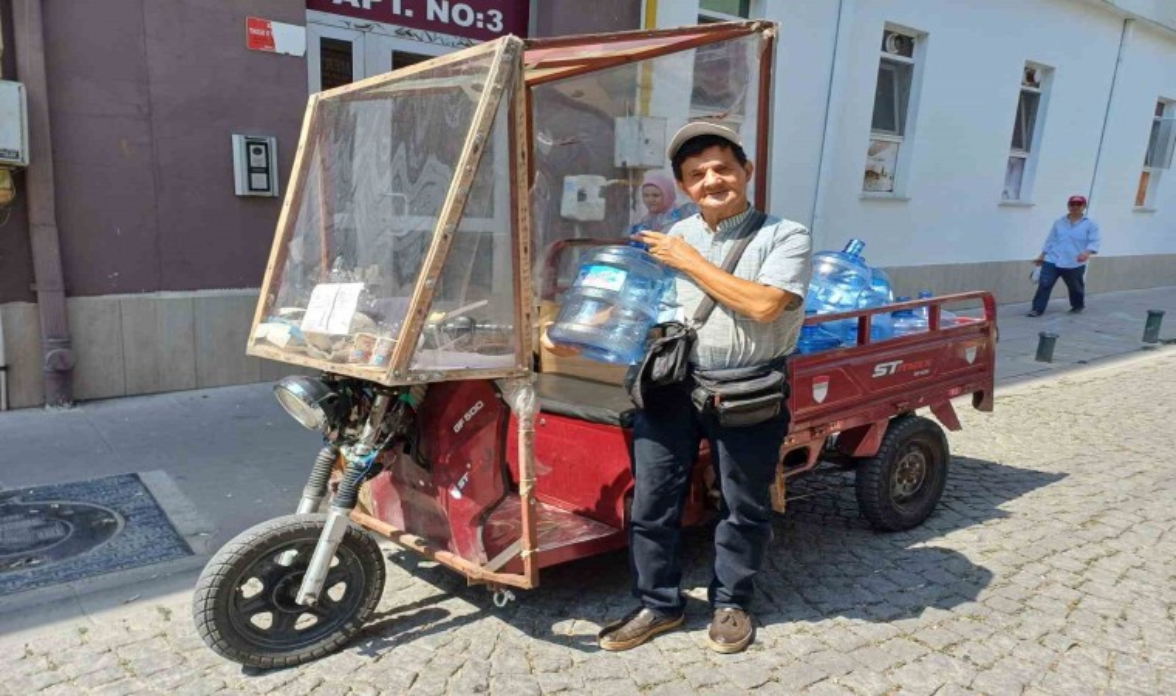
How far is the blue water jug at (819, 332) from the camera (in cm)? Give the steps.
Edge pixels: (797, 341), (841, 341)
Physical size ≈ 20.3 cm
Size in pixels = 841 − 797 = 44 px
Focal length ≈ 820 px
Distance = focal length × physical size ÷ size in pixels = 820 × 20.3 ÷ 44 = 378.3 cm
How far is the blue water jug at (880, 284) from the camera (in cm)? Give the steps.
Edge pixels: (874, 266), (885, 305)
Physical size ≈ 21.8 cm
Size in pixels = √((885 − 874)² + (305 − 266)²) = 41 px
Distance = focal length × physical size ÷ size in pixels = 820 × 21.8 ÷ 41 = 436.0 cm
